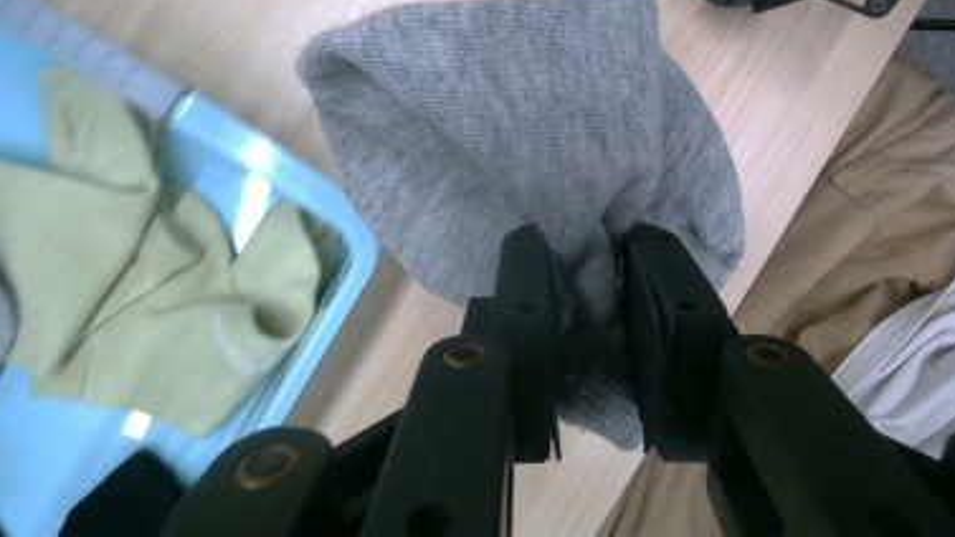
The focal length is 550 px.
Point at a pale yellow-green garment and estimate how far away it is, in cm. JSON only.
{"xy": [163, 322], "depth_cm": 22.1}
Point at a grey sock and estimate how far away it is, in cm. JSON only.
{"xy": [512, 112], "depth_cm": 9.7}
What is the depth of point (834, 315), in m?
0.375
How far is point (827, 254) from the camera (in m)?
0.358
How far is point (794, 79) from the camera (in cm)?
27.1
